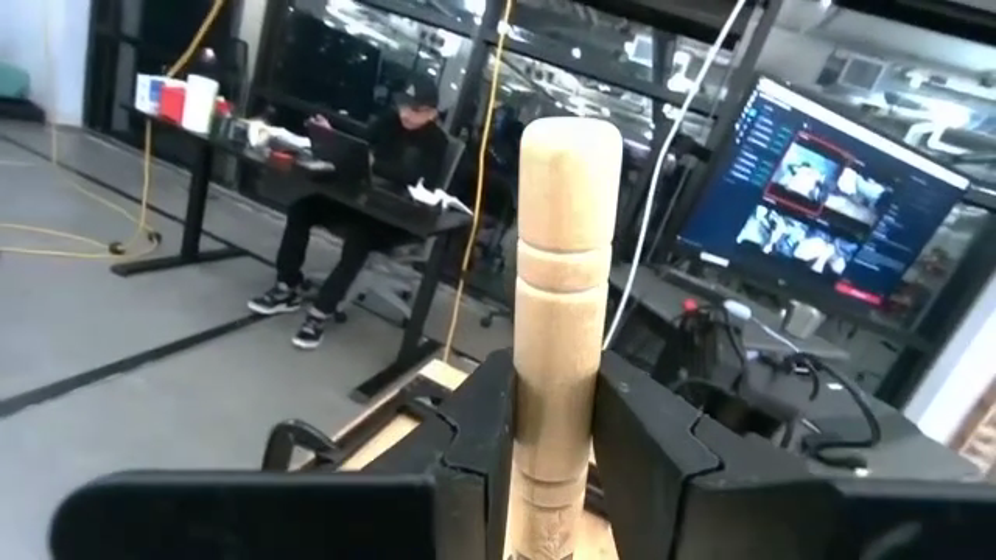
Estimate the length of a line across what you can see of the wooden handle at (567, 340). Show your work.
Actual span ≈ 1.6 cm
Edge pixels: (514, 336), (601, 343)
Span in the image = √((601 - 514)² + (343 - 336)²) = 87 px
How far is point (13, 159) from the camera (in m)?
3.307
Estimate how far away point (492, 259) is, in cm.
387.5
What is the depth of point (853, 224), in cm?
111.1
